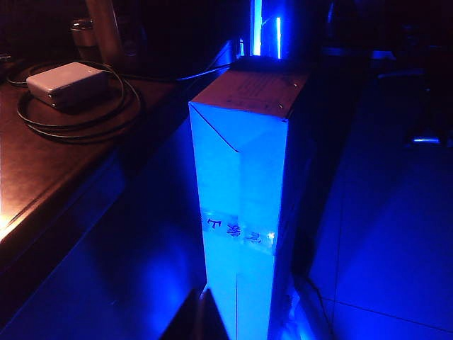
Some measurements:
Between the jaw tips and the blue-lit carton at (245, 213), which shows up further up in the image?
the blue-lit carton at (245, 213)
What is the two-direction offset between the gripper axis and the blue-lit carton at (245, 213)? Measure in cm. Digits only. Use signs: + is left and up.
(-2.2, -18.6)
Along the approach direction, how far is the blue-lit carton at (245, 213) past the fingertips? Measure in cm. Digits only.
26.4
